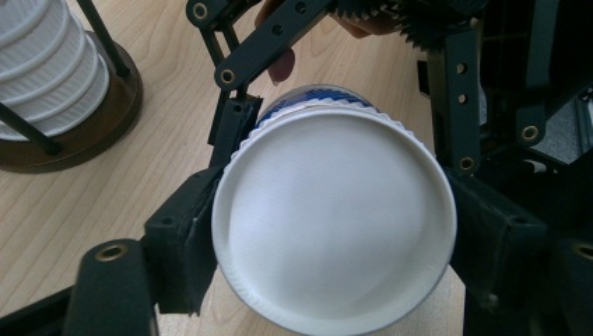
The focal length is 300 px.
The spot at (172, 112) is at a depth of 20.2 cm.
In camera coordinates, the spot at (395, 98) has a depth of 22.8 cm.
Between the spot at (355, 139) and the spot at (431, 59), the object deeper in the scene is the spot at (431, 59).
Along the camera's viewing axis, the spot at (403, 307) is 7.0 cm out.
